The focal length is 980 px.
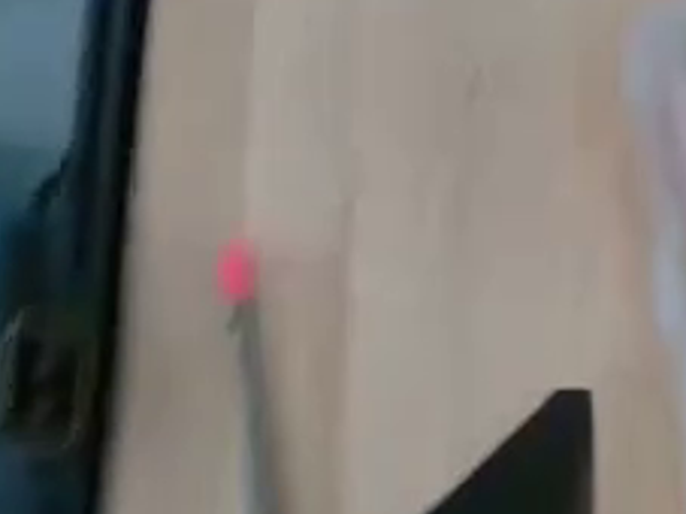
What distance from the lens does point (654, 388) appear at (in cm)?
35.5

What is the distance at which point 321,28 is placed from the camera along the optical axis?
0.429 meters

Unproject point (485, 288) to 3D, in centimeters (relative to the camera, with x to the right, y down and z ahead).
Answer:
(5.6, 1.2, 38.4)

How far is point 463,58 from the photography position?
1.327 ft

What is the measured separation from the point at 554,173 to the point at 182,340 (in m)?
0.166

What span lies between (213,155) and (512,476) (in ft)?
1.208

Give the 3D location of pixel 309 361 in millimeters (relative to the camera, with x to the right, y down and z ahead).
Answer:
(-11, 41, 404)

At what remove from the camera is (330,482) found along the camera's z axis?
1.287 feet

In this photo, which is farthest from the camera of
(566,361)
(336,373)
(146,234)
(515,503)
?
(146,234)

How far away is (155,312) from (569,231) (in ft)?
0.570

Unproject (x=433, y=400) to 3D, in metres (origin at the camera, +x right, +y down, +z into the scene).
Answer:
(0.036, 0.056, 0.384)

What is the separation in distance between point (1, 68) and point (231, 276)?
5.70 inches

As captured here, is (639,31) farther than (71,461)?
No

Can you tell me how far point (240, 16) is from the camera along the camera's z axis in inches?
17.45

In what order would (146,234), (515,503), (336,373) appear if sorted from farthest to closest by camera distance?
1. (146,234)
2. (336,373)
3. (515,503)

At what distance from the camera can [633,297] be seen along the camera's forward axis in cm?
36.3

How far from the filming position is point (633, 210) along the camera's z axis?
1.211ft

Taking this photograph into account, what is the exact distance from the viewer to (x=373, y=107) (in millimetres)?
415

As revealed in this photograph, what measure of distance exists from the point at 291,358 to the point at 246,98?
11.3cm

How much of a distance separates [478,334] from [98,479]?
0.542ft

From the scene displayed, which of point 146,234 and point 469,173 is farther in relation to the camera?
point 146,234

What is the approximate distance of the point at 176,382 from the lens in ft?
1.387

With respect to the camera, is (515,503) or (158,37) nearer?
(515,503)
